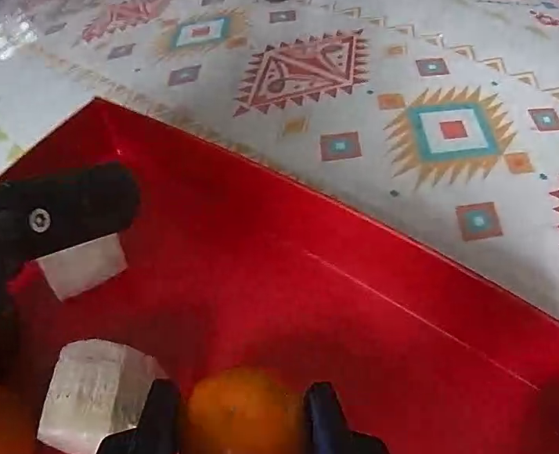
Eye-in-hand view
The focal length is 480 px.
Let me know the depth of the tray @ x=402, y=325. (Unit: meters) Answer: Roughly 0.153 m from the viewpoint.
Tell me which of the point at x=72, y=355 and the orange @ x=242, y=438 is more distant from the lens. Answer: The point at x=72, y=355 is farther.
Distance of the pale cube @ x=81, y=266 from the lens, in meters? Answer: Estimated at 0.161 m.
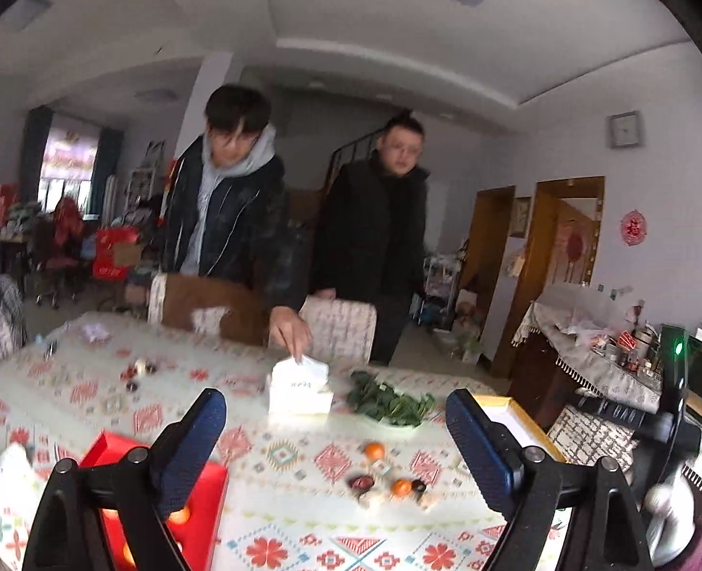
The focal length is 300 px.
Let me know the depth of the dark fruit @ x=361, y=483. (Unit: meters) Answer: Roughly 0.407 m from the viewpoint.
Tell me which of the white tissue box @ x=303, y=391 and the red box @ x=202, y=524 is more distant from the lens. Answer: The white tissue box is farther.
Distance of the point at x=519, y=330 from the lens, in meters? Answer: Estimated at 1.895 m.
